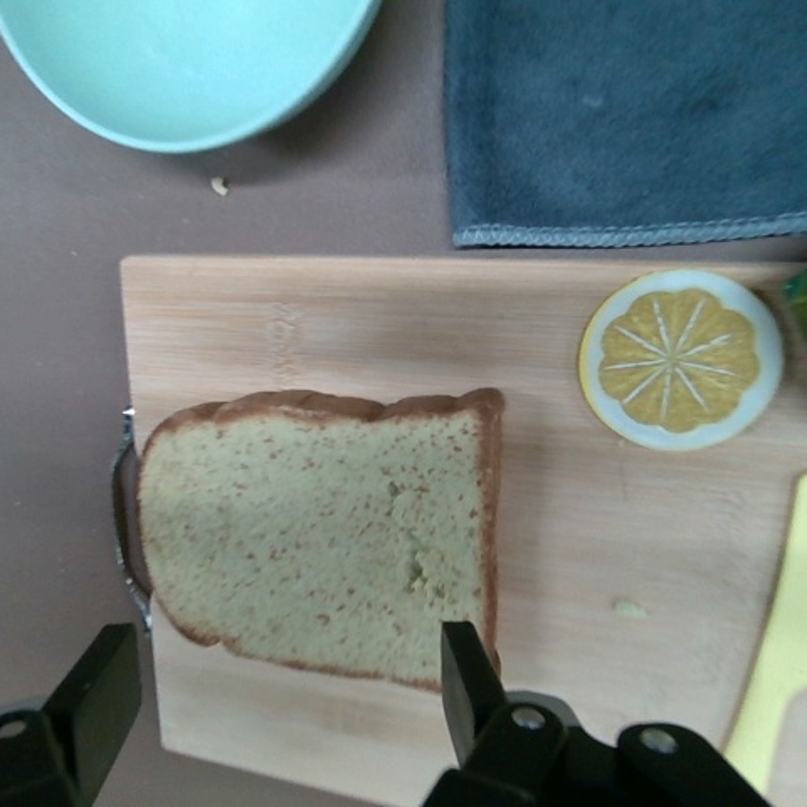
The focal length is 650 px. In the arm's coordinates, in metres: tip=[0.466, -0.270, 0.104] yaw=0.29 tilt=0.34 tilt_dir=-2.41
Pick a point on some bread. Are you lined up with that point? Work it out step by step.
Bread: at (316, 528)
Spot straight below the gripper: (366, 518)
Error right in the image: about -0.018 m
Error up in the image: about -0.006 m
Image right, in the arm's axes = (cos(yaw), sin(yaw)) = (cos(0.29), sin(0.29)) = (0.958, 0.286)
Image up, in the arm's axes = (-sin(yaw), cos(yaw)) = (-0.286, 0.958)
Move = error right * image right + error up * image up = -0.018 * (0.958, 0.286) + (-0.006) * (-0.286, 0.958) = (-0.016, -0.011) m
New position = tip + move = (0.466, -0.270) + (-0.016, -0.011) = (0.450, -0.281) m
Length of the move = sqrt((-0.016)^2 + (-0.011)^2) = 0.019 m
Lined up (within 0.02 m)? 0.019 < 0.02, so yes
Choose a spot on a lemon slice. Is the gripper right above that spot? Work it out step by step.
Lemon slice: at (683, 362)
Spot straight below the gripper: (366, 518)
Error right in the image: about 0.100 m
Error up in the image: about 0.060 m
Image right, in the arm's axes = (cos(yaw), sin(yaw)) = (cos(0.29), sin(0.29)) = (0.958, 0.286)
Image up, in the arm's axes = (-sin(yaw), cos(yaw)) = (-0.286, 0.958)
Move = error right * image right + error up * image up = 0.100 * (0.958, 0.286) + 0.060 * (-0.286, 0.958) = (0.079, 0.086) m
New position = tip + move = (0.466, -0.270) + (0.079, 0.086) = (0.545, -0.184) m
Length of the move = sqrt(0.079^2 + 0.086^2) = 0.117 m
Lined up (within 0.02 m)? 0.117 >= 0.02, so no
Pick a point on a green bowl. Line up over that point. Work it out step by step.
Green bowl: at (174, 76)
Spot straight below the gripper: (366, 518)
Error right in the image: about -0.072 m
Error up in the image: about 0.154 m
Image right, in the arm's axes = (cos(yaw), sin(yaw)) = (cos(0.29), sin(0.29)) = (0.958, 0.286)
Image up, in the arm's axes = (-sin(yaw), cos(yaw)) = (-0.286, 0.958)
Move = error right * image right + error up * image up = -0.072 * (0.958, 0.286) + 0.154 * (-0.286, 0.958) = (-0.113, 0.127) m
New position = tip + move = (0.466, -0.270) + (-0.113, 0.127) = (0.353, -0.143) m
Length of the move = sqrt((-0.113)^2 + 0.127^2) = 0.170 m
Lined up before moving (within 0.02 m)? 0.170 >= 0.02, so no
